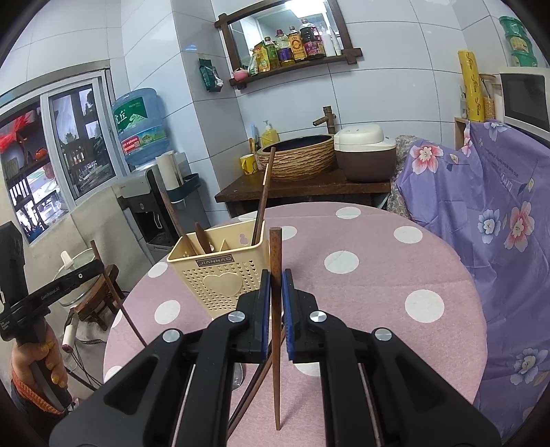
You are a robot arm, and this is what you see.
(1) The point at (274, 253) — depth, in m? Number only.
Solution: 0.118
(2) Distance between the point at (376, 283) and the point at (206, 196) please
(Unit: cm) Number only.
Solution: 99.8
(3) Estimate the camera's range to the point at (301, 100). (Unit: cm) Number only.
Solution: 103.9
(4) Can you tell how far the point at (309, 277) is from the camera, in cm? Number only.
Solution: 39.0
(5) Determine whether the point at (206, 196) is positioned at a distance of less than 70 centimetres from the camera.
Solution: no
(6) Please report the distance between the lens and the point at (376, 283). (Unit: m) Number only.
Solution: 0.330
